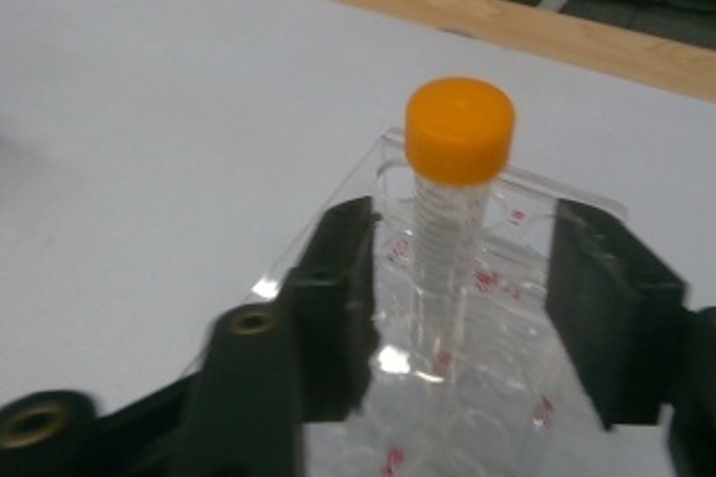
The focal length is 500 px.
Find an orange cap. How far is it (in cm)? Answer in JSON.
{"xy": [459, 109], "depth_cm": 9.2}
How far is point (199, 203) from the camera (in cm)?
23.9
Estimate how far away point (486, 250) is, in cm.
21.8
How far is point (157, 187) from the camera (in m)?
0.246
